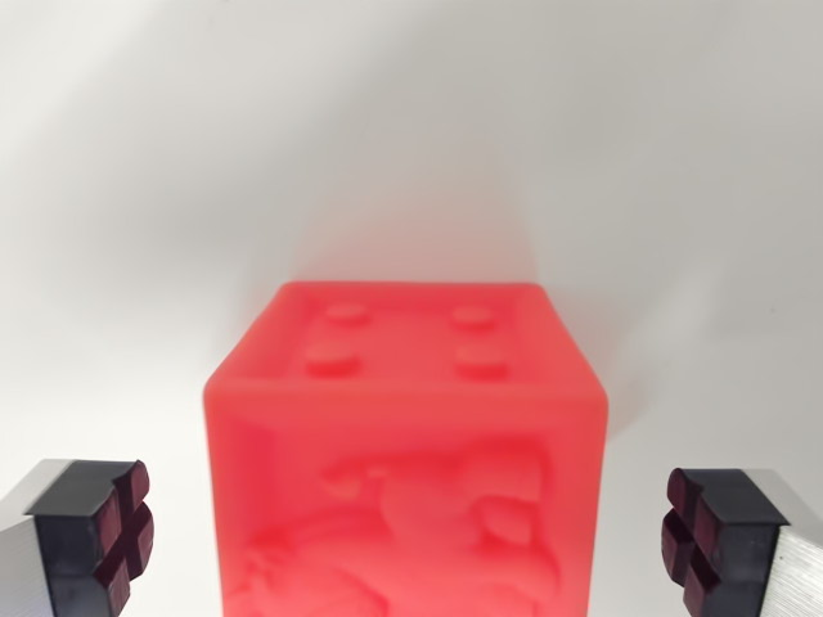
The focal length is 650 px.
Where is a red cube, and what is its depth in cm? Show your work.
Pixel: (406, 431)
Edges: (211, 449), (602, 449)
Span in the image = 602 - 211 = 391 px
True span: about 5.3 cm
Depth = focal length * true span / span in the image = 650 * 5.3 / 391 = 8.8 cm
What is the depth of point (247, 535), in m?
0.093
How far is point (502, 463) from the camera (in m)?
0.091
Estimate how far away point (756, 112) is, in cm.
12.3
